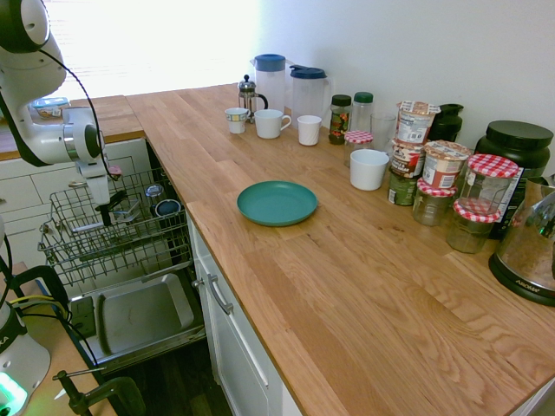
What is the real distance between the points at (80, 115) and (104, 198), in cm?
22.3
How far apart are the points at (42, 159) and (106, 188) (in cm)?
16.0
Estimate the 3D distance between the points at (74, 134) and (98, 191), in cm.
16.4
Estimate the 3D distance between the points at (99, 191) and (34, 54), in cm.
39.1
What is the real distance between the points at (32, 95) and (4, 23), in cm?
24.1
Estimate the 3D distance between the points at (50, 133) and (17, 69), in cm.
21.8
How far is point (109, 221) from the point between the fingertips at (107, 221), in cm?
1.1
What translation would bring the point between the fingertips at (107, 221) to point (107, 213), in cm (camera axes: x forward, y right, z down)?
-2.2, 1.1, -2.5
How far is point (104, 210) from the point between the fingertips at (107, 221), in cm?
4.9
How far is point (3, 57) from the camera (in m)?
0.59
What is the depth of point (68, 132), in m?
0.82
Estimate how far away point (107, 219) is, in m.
1.03
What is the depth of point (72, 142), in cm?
81.7
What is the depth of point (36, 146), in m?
0.80
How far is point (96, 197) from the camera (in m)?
0.92
